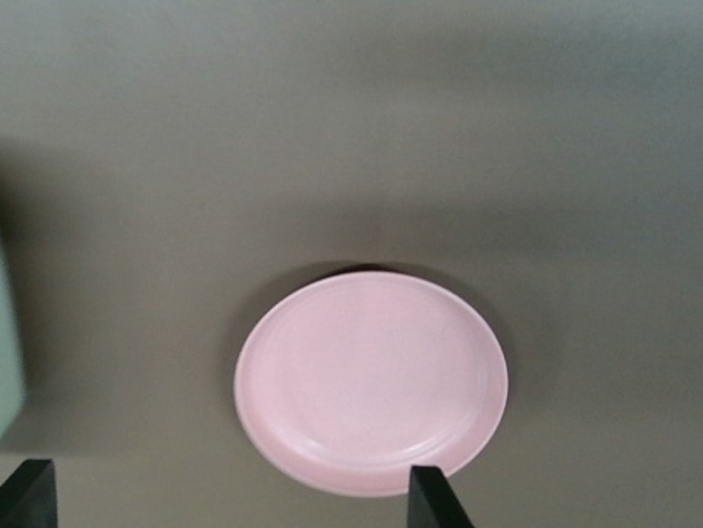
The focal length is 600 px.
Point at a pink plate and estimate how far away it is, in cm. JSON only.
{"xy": [370, 375], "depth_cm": 46.0}
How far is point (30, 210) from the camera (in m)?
0.427
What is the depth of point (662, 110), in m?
0.370
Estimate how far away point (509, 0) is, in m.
0.351
